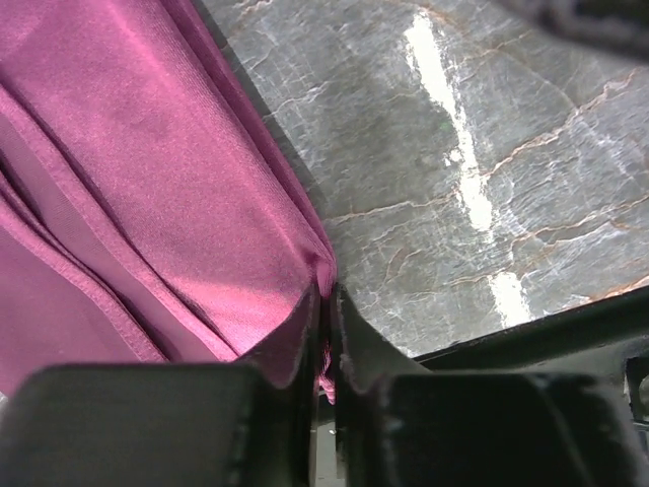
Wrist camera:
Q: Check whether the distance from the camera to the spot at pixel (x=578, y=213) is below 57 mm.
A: No
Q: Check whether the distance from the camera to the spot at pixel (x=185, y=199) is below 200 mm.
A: Yes
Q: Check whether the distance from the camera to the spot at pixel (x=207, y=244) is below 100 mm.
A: No
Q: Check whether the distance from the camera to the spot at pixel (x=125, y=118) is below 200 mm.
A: Yes
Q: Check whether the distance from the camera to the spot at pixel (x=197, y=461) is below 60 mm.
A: Yes
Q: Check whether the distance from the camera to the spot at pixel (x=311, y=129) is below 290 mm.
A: Yes
